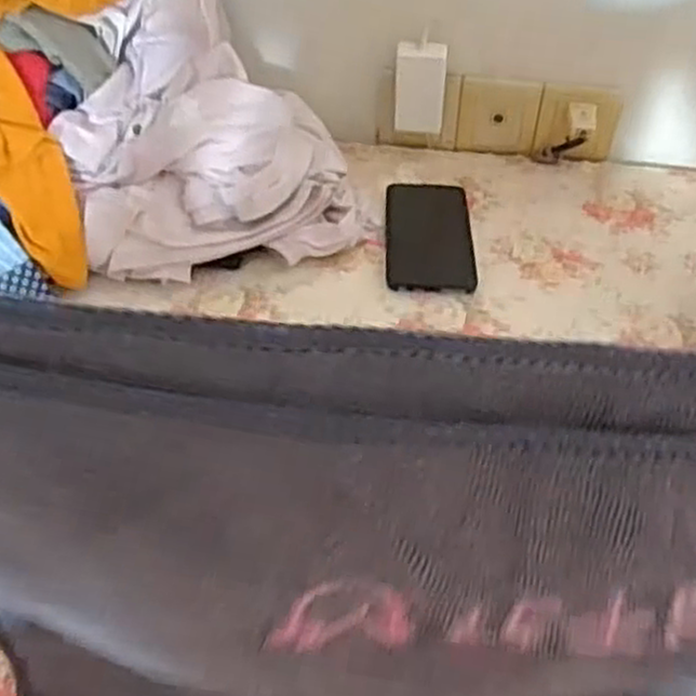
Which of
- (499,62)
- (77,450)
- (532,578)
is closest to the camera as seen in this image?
(77,450)

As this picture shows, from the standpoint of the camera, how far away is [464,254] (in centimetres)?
71.3

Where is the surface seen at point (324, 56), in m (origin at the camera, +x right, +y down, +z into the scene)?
(-0.021, -0.300, 0.818)

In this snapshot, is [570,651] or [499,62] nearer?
[570,651]

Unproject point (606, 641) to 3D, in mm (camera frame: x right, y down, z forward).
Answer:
(57, 63, 171)

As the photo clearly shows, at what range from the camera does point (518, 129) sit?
84.4 centimetres

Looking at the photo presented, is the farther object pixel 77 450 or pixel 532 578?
pixel 532 578

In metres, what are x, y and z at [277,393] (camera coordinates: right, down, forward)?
(-0.011, 0.008, 0.139)

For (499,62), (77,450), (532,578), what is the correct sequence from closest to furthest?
1. (77,450)
2. (532,578)
3. (499,62)

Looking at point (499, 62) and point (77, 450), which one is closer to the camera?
point (77, 450)

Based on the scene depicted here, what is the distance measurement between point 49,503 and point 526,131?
2.584 feet

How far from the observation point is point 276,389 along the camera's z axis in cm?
13.8

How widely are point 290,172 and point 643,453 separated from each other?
589 millimetres

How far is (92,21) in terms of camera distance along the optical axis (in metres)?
0.732

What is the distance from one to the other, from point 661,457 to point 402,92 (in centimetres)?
70.4

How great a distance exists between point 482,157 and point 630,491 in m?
0.753

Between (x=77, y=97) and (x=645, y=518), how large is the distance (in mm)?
676

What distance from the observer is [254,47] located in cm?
82.1

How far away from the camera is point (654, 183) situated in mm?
814

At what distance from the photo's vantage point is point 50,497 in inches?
5.59

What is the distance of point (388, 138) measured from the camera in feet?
2.877

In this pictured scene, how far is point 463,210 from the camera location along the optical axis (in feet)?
2.480

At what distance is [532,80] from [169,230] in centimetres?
41.6
